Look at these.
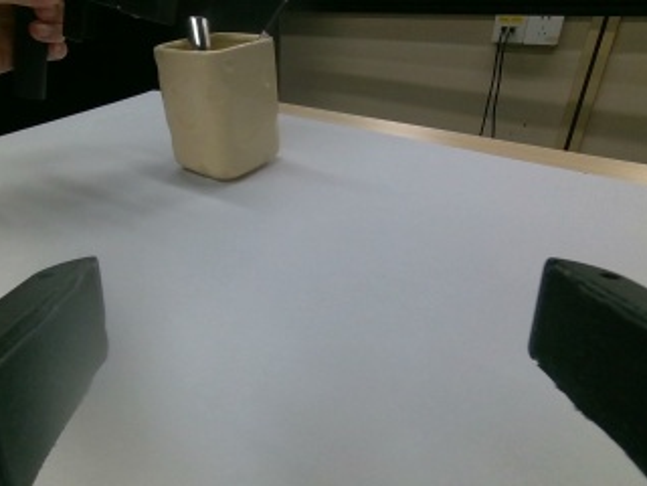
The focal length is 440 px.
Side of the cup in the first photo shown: left.
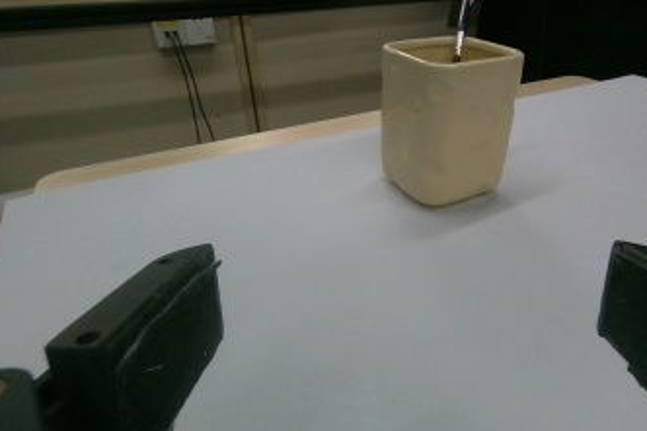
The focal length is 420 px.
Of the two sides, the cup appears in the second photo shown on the right.
